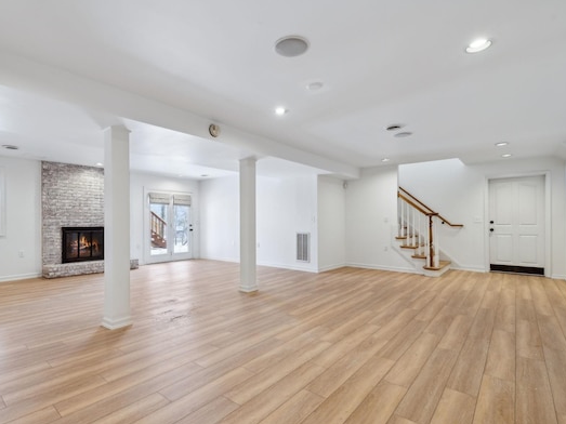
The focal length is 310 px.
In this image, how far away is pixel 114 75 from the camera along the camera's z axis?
2.70 meters

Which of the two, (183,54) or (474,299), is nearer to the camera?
(183,54)

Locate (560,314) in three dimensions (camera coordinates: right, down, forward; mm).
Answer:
(3494, 1302, 4141)

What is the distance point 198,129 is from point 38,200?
15.6 feet

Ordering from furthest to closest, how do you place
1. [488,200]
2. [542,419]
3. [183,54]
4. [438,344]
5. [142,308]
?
[488,200]
[142,308]
[438,344]
[183,54]
[542,419]

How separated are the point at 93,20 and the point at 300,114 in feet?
7.83

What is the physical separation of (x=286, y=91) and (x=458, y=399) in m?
2.93

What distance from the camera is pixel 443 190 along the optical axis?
7689mm

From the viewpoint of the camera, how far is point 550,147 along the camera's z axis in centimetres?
584

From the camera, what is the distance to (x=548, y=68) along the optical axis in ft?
9.41

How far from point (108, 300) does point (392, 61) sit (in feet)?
12.1

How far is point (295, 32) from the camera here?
2.20m

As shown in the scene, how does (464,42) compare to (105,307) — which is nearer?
(464,42)

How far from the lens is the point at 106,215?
10.8 ft

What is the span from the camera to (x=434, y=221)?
24.6ft

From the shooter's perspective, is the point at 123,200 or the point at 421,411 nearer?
the point at 421,411

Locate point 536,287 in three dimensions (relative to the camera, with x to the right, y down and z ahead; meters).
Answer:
(4.43, 1.33, 5.72)

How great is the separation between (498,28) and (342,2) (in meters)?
1.17

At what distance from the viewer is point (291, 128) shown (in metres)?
4.42

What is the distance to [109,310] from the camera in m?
3.27

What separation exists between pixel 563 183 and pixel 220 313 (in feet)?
23.4

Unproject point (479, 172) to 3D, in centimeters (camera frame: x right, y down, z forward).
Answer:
(442, -89, 731)

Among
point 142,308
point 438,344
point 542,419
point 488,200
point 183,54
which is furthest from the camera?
point 488,200
